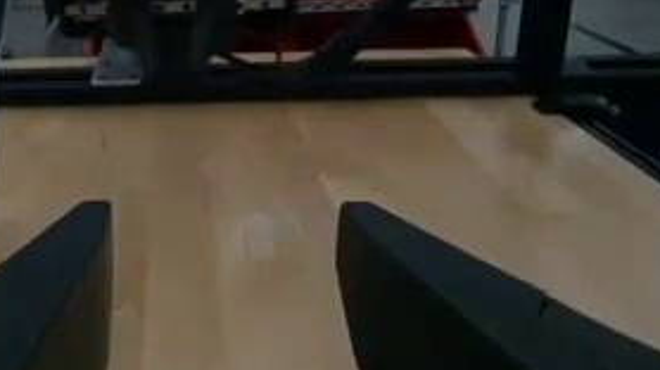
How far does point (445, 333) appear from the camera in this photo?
0.272 feet

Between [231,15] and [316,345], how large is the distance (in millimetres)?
276

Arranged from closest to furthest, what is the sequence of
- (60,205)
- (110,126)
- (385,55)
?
(60,205) → (110,126) → (385,55)

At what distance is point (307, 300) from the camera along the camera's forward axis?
1.446 ft

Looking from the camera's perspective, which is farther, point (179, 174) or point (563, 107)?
point (563, 107)

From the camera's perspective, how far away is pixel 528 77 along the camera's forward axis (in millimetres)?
792

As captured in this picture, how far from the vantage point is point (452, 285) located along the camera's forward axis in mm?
85

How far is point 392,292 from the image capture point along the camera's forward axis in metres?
0.094

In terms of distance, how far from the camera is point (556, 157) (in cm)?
64.9

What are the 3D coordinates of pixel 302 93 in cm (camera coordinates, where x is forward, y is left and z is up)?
(76.0, 2.9, 9.0)

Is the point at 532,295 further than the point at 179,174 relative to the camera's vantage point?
No

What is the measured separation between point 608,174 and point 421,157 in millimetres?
133

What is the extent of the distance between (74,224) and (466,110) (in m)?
0.676

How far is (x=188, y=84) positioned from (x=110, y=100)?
0.078 metres

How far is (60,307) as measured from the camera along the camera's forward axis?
7.0cm

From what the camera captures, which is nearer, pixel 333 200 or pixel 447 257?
pixel 447 257

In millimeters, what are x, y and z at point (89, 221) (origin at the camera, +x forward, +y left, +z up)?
(95, 31, -5)

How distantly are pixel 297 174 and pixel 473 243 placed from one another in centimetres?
14.3

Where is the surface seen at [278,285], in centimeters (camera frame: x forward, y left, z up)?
(45.1, 3.1, -5.7)

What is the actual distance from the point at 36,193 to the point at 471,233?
30.0 centimetres

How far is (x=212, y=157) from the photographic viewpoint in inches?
24.02

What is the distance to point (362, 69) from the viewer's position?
0.787m

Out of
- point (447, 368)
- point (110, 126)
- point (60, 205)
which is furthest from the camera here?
point (110, 126)
